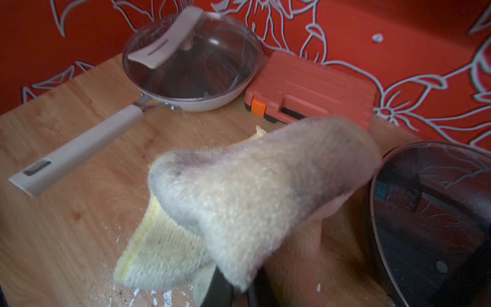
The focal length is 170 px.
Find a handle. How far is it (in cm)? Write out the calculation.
Location: (41, 174)
Endpoints: (72, 140), (85, 160)
Size in the image = √((85 − 72)² + (160 − 140)²) = 24 px
Physical size ≈ 3.2 cm
Distance from the camera = focal length × physical size ÷ size in the image = 170 × 3.2 ÷ 24 = 22.7 cm
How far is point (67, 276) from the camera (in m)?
0.26
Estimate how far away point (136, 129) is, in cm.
39.9
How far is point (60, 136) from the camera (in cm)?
38.3
